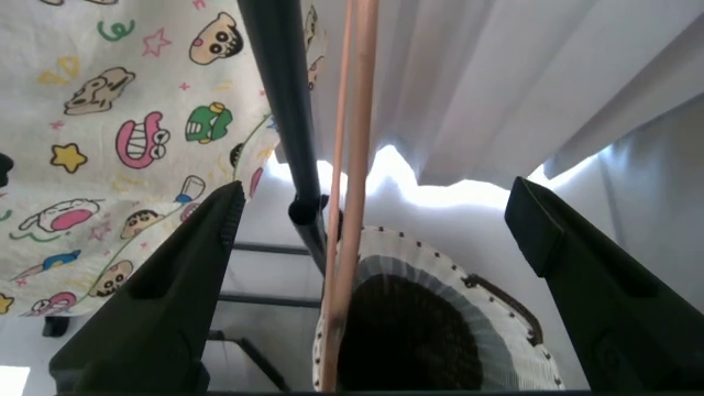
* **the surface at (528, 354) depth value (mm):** 613
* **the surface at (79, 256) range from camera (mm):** 388
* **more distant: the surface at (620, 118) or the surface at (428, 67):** surface at (620, 118)
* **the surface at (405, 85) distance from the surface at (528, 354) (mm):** 593
